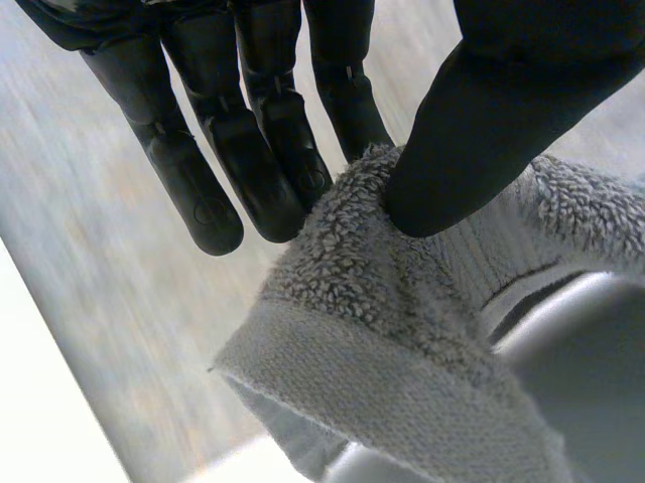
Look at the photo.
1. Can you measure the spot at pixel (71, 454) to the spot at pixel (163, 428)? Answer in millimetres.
Straight line: 117 millimetres.
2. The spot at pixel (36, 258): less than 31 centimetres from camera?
no
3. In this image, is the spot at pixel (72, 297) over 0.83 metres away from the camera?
no
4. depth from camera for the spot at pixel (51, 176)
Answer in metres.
It's 0.550 metres away.
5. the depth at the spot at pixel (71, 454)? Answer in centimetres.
The spot at pixel (71, 454) sits about 45.6 centimetres away.
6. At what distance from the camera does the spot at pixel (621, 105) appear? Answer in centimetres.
It's roughly 63.0 centimetres from the lens.
